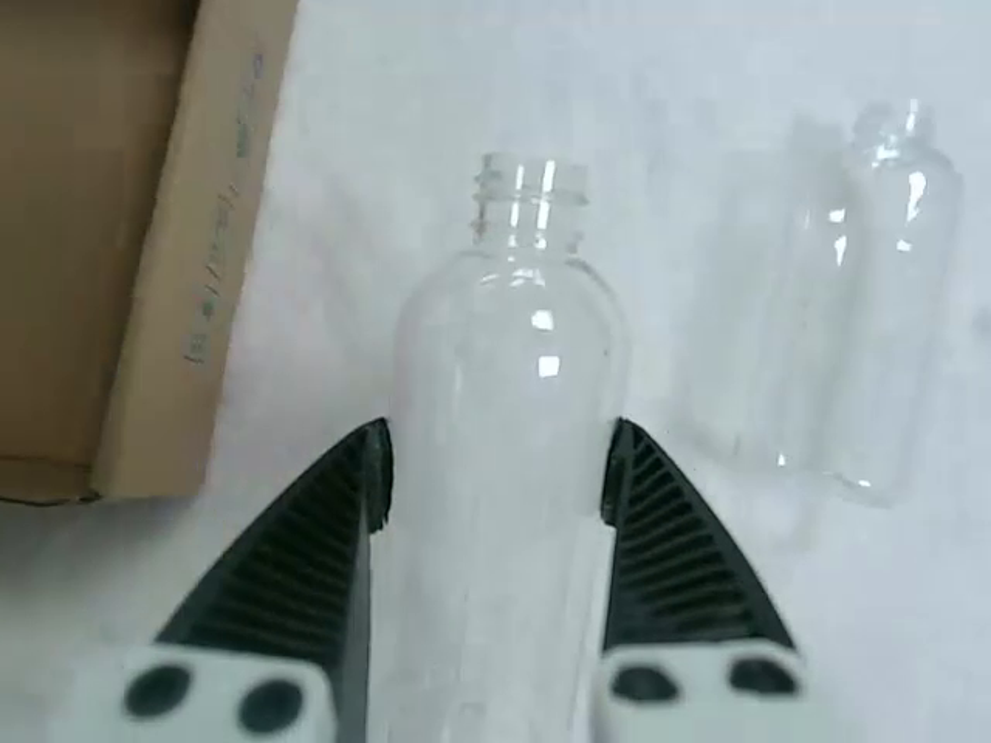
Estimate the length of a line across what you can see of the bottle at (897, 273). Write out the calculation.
Real size ≈ 13.1 cm
Opposite edges: (881, 502), (910, 101)
Size in pixels = √((910 - 881)² + (502 - 101)²) = 402 px
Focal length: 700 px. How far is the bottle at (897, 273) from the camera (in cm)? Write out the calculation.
Depth = focal length · real size / size in pixels = 700 · 13.1 / 402 = 22.8 cm
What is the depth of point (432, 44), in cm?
22.2
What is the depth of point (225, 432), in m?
0.196
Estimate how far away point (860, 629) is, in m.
0.199
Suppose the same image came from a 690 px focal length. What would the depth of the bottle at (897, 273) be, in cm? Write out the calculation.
Depth = focal length · real size / size in pixels = 690 · 13.1 / 402 = 22.5 cm
